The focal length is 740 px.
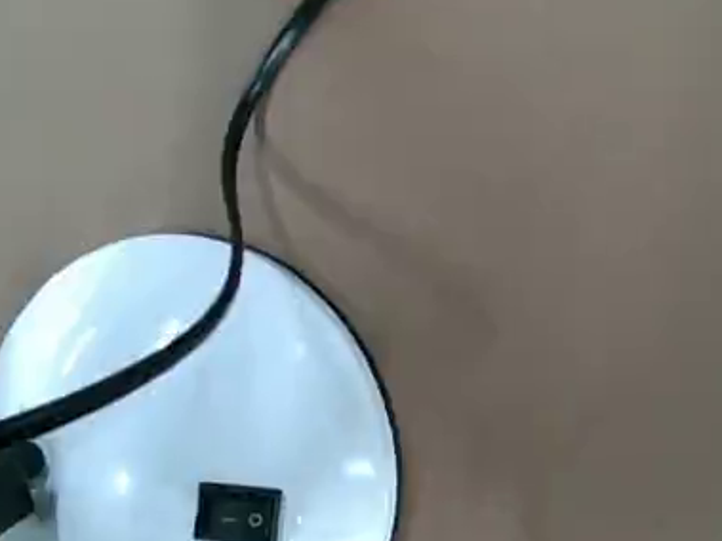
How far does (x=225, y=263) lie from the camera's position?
0.689 feet

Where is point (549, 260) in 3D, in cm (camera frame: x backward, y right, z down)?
(-19.3, 4.8, -0.2)

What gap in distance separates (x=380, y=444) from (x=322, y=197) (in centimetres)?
7.2

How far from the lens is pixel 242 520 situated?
19.6 cm

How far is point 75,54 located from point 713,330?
0.21m

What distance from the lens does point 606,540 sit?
18.3 cm

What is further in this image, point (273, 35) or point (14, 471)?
point (273, 35)

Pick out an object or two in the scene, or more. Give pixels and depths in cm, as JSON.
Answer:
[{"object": "switch", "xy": [237, 513], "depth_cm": 19.7}]

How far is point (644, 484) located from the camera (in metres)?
0.18

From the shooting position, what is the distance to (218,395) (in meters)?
0.20

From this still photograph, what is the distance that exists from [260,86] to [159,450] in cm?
11.0

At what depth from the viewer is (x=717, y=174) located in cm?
18.3

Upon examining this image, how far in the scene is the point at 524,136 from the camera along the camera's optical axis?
0.20 metres

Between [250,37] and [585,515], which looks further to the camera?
[250,37]

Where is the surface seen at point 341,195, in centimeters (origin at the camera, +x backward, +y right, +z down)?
(-21.2, -0.6, -2.1)

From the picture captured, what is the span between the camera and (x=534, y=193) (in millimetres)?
195

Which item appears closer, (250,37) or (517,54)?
(517,54)

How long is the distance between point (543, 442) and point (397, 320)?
0.05 metres
